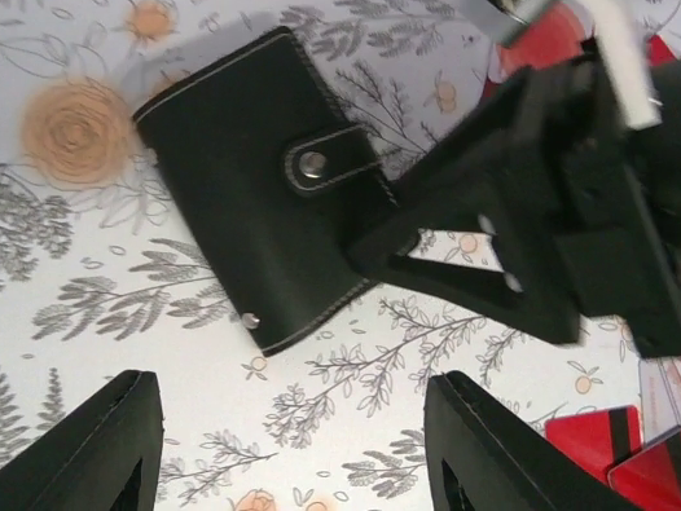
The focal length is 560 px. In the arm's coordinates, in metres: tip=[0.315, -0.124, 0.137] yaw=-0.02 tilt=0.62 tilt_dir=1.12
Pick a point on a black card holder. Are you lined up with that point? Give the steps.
Black card holder: pixel (269, 171)
Spot straight below the gripper: (204, 326)
Offset right in the image: about 0.022 m
Offset up in the image: about 0.058 m
Image right, in the arm's axes = (cos(yaw), sin(yaw)) = (cos(-0.02), sin(-0.02)) = (1.000, -0.020)
Image up, in the arm's axes = (-sin(yaw), cos(yaw)) = (0.020, 1.000)
Move = offset right * image right + offset up * image up = 0.022 * (1.000, -0.020) + 0.058 * (0.020, 1.000) = (0.023, 0.058) m
New position = tip + move = (0.315, -0.124) + (0.023, 0.058) = (0.338, -0.066) m
Length of the move = sqrt(0.023^2 + 0.058^2) = 0.062 m
Lined up (within 0.02 m)? 0.062 >= 0.02, so no
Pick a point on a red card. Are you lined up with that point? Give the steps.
Red card: pixel (597, 436)
Spot straight below the gripper: (204, 326)
Offset right in the image: about 0.184 m
Offset up in the image: about -0.059 m
Image right, in the arm's axes = (cos(yaw), sin(yaw)) = (cos(-0.02), sin(-0.02)) = (1.000, -0.020)
Image up, in the arm's axes = (-sin(yaw), cos(yaw)) = (0.020, 1.000)
Move = offset right * image right + offset up * image up = 0.184 * (1.000, -0.020) + (-0.059) * (0.020, 1.000) = (0.183, -0.063) m
New position = tip + move = (0.315, -0.124) + (0.183, -0.063) = (0.498, -0.187) m
Length of the move = sqrt(0.183^2 + (-0.063)^2) = 0.194 m
Lined up (within 0.02 m)? 0.194 >= 0.02, so no
